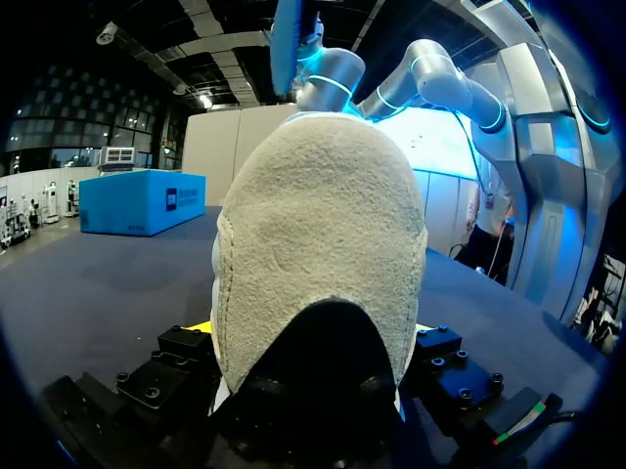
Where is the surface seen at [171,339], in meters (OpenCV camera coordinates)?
(-0.064, 0.046, 0.071)

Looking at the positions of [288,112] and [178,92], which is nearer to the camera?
[288,112]

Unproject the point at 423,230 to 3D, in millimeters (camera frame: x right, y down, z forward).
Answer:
(46, -4, 77)

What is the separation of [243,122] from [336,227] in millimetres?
2655

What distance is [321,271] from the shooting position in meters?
0.066

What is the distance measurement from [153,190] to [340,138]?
1.424 ft

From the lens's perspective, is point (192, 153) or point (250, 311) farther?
point (192, 153)

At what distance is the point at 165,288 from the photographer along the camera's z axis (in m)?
0.174

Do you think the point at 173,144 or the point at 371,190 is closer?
the point at 371,190

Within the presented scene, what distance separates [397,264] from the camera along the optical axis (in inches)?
2.75

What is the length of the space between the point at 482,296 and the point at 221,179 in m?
2.637

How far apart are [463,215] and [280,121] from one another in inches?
103.07

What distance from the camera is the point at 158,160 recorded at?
14.535 feet

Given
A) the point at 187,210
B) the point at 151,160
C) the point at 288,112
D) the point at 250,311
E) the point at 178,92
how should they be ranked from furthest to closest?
the point at 151,160, the point at 178,92, the point at 288,112, the point at 187,210, the point at 250,311

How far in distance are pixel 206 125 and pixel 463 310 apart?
2.940 m

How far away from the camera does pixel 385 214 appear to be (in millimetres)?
71

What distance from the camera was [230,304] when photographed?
0.069m

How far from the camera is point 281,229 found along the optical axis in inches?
2.71

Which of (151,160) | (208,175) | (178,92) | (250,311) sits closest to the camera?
(250,311)

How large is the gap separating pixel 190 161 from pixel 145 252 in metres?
2.612

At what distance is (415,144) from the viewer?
1.623m

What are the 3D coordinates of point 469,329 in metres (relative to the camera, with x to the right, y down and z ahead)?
(0.150, 0.086, 0.139)

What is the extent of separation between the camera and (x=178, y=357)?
6.6cm
